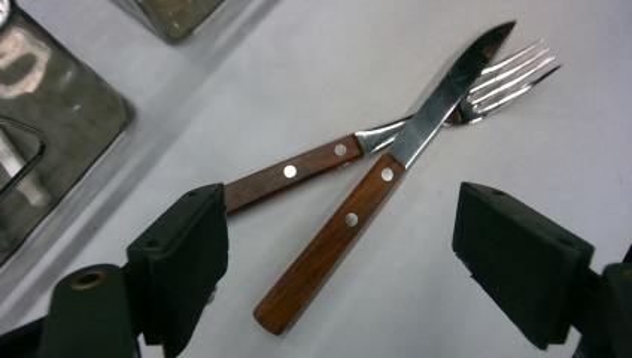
Query: How distant is the fork at (386, 134) from the knife at (386, 175)?
Result: 2.3 cm
Query: Is it the case that the knife at (386, 175) is closer to the camera than the spot at (523, 315)?
Result: no
Query: Along the viewing direction, how far away is the fork at (386, 134)?
Result: 16.5 cm
Query: What's the z-distance of the spot at (430, 313) from the camera?
Result: 15.0 cm
Query: Of the two, the spot at (263, 52) and the spot at (224, 339), which one is farther back?
Result: the spot at (263, 52)
Query: How much is the distance from the spot at (377, 100) to the spot at (224, 339)?
Result: 14.1 cm
Query: What depth does the camera see the spot at (377, 100) at?
Result: 17.4 cm
